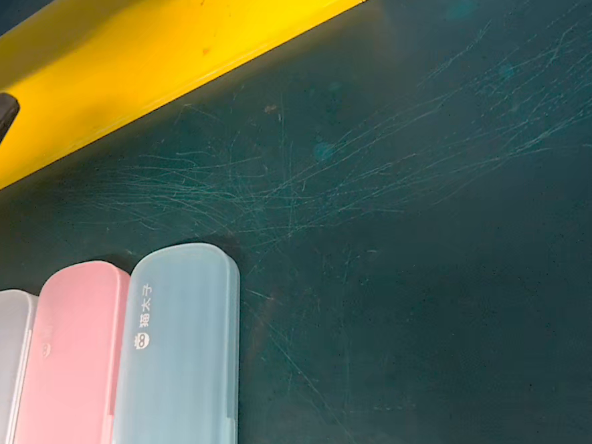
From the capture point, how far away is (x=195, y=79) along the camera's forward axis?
0.352 meters

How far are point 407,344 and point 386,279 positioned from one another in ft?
0.112

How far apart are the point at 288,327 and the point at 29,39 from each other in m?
0.422

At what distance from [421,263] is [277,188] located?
100 millimetres

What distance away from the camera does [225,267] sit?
276 millimetres

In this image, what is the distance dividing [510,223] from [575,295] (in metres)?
0.042

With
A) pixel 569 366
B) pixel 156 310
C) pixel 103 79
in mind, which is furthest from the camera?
pixel 103 79

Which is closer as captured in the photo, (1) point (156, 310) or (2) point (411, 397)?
(2) point (411, 397)

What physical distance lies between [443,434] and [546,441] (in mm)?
40

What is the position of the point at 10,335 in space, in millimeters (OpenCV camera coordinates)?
(-214, 79, 304)

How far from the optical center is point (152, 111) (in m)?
0.365

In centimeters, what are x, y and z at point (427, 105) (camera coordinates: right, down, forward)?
(7.6, -6.5, 29.0)

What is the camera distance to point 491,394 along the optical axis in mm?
223

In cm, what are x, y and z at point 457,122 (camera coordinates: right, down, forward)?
(8.9, -5.3, 28.0)

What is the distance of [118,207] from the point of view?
337 millimetres

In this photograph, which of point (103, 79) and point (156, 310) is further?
point (103, 79)

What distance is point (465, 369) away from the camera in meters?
0.230

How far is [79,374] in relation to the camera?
275 millimetres

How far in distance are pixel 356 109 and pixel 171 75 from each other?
15.8 cm

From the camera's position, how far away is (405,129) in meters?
0.288

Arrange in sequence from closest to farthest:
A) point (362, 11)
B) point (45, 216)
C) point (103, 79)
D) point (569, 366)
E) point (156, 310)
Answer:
1. point (569, 366)
2. point (156, 310)
3. point (362, 11)
4. point (45, 216)
5. point (103, 79)

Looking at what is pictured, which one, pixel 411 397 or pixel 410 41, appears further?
pixel 410 41

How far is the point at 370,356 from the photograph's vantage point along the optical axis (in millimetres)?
244
